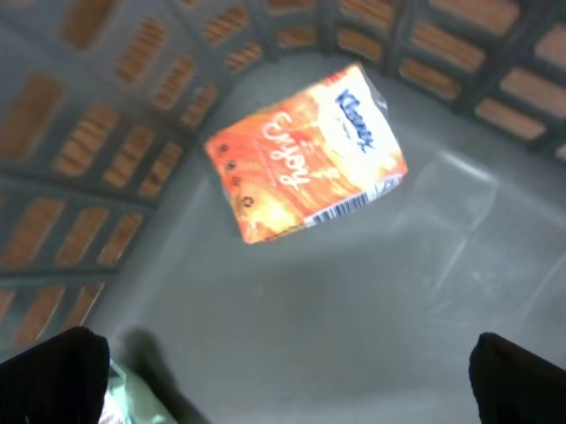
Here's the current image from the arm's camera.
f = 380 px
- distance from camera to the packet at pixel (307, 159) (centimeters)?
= 16.2
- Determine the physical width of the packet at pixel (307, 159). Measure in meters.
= 0.075
